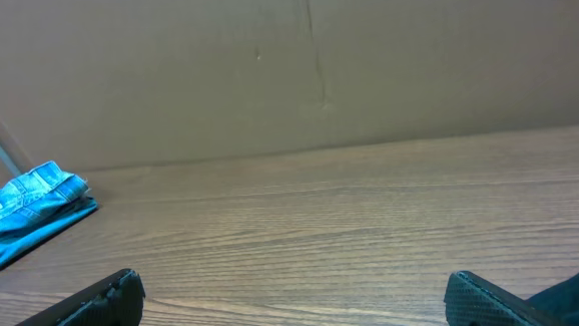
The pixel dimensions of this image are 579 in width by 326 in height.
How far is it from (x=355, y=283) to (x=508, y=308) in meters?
0.271

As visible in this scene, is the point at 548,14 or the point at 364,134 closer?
the point at 548,14

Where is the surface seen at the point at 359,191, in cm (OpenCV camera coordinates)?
(10.3, 4.1, 47.6)

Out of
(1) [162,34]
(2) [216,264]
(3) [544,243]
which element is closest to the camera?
(3) [544,243]

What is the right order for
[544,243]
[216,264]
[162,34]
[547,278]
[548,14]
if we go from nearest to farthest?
[547,278], [544,243], [216,264], [548,14], [162,34]

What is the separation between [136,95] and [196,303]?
487 mm

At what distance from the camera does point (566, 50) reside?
47.2 cm

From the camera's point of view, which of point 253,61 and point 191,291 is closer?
point 191,291

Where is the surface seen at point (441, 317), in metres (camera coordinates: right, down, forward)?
(0.129, 0.131, 0.269)

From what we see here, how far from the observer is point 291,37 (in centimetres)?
54.2

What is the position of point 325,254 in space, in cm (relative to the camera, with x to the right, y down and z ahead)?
(4.1, 10.4, 37.0)

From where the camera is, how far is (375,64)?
1.768 feet

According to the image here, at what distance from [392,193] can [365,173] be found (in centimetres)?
7.5

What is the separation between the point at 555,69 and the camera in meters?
0.487

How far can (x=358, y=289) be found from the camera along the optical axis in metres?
0.316

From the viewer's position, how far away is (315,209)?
0.458 m

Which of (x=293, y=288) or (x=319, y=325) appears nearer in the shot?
(x=319, y=325)

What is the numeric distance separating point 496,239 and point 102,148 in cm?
80.9

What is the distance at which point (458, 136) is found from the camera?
0.560 meters

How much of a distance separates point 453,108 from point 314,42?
26.1 centimetres

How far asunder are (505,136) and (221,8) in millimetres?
511

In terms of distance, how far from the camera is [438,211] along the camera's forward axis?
0.394m

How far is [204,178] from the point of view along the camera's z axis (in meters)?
0.639
